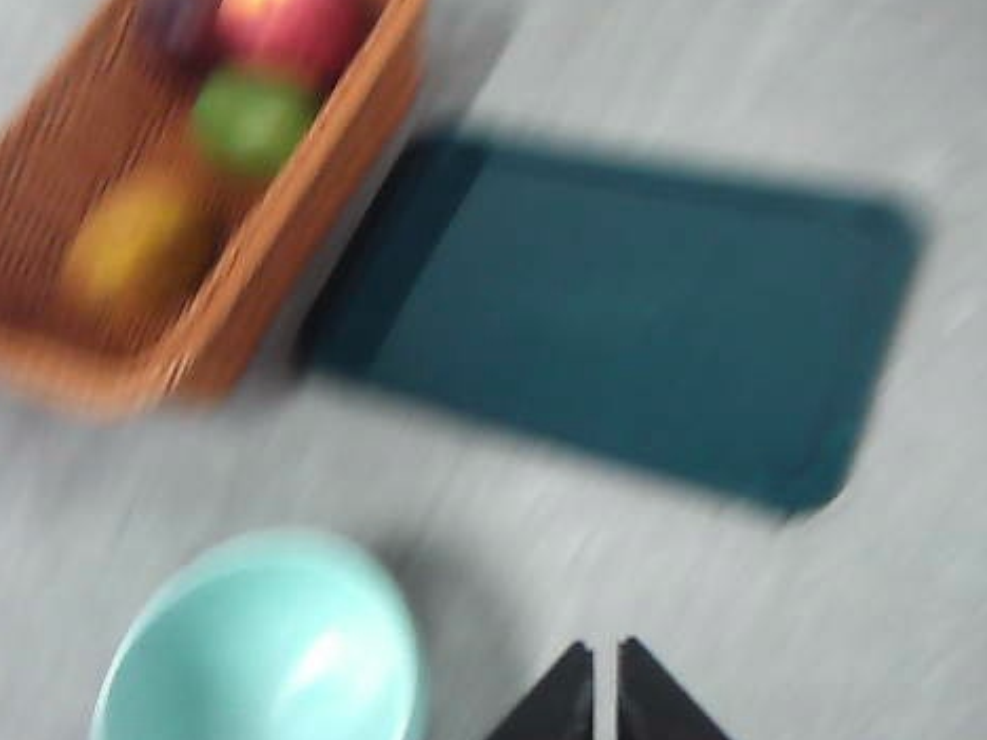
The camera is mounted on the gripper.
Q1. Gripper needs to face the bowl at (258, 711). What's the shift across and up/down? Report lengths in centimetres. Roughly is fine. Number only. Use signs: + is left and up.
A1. 14, -17

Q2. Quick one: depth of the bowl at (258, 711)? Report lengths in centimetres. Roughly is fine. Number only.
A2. 39

